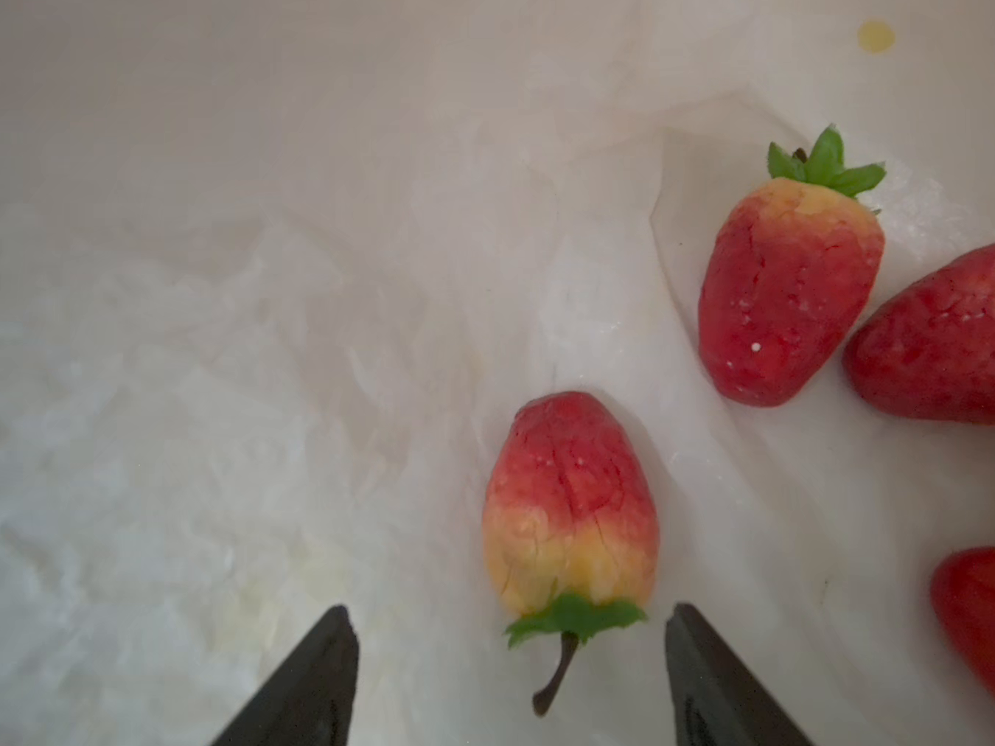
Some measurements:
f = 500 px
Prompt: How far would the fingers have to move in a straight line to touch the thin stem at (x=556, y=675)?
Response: 6.6cm

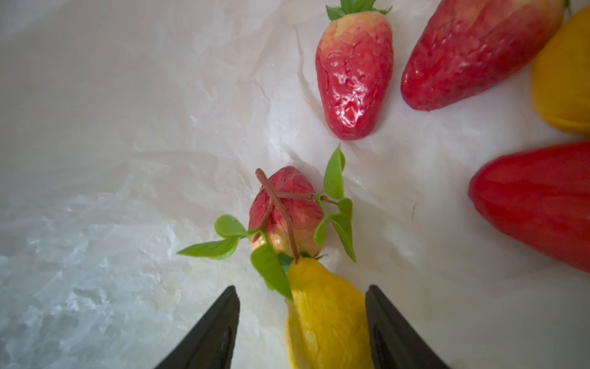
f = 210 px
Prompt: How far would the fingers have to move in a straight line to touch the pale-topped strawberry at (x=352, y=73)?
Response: 12.0cm

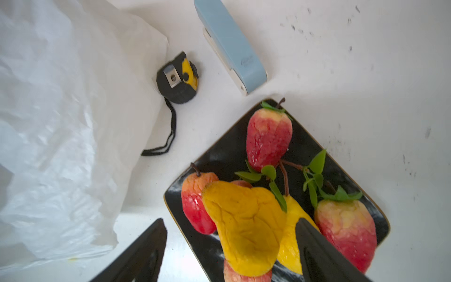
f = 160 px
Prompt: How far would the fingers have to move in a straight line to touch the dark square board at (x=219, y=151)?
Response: 13.2cm

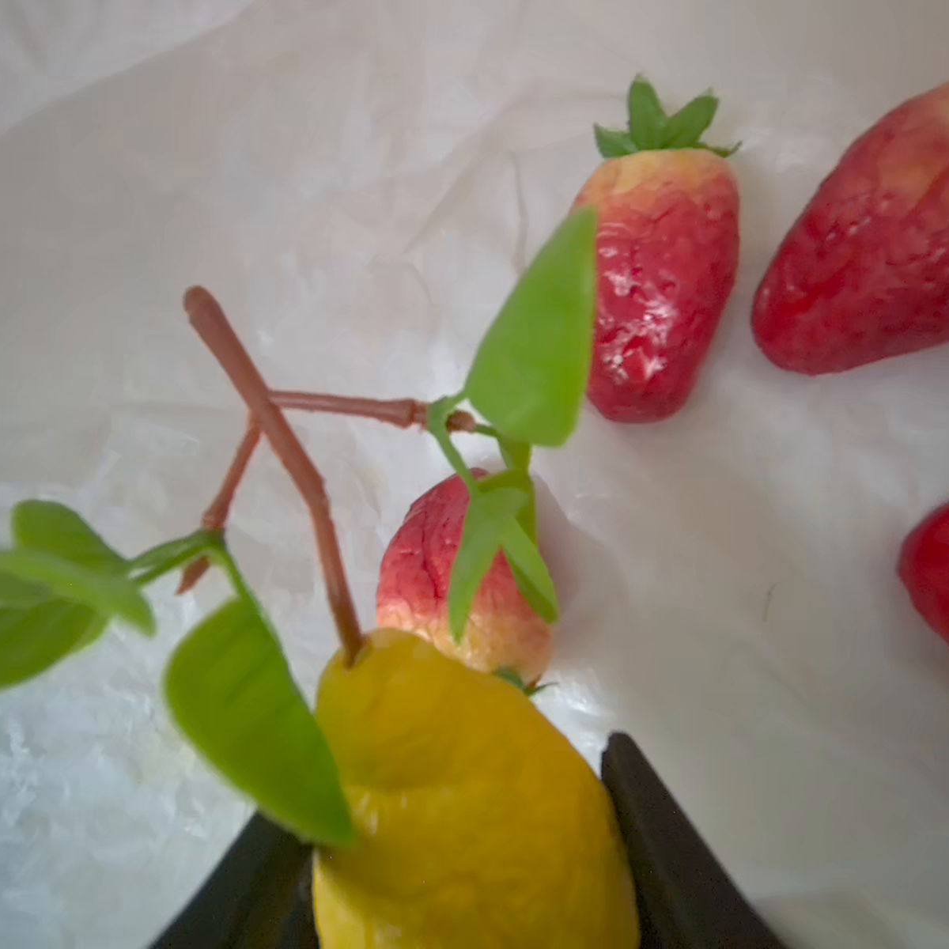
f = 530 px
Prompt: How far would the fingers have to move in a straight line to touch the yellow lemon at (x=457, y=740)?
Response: 2.4cm

